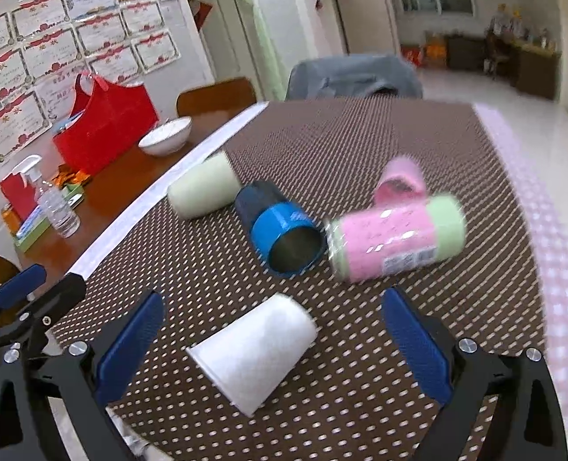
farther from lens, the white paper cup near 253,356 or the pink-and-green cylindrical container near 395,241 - The pink-and-green cylindrical container.
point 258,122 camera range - 68.6 cm.
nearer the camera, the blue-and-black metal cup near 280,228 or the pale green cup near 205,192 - The blue-and-black metal cup.
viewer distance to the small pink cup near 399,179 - 28.0 cm.
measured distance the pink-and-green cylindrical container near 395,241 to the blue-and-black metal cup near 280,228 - 10.5 cm.
